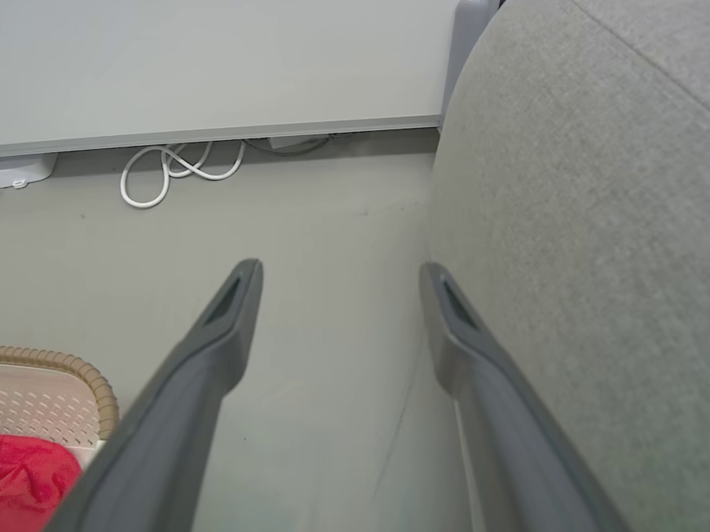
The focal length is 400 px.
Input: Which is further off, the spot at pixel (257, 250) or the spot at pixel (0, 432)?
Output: spot at pixel (257, 250)
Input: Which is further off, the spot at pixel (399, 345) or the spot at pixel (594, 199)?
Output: spot at pixel (399, 345)
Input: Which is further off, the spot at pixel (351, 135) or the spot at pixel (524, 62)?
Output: spot at pixel (351, 135)
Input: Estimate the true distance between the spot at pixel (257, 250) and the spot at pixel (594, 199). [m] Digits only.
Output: 0.451
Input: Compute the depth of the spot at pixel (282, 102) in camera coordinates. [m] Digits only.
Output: 0.562
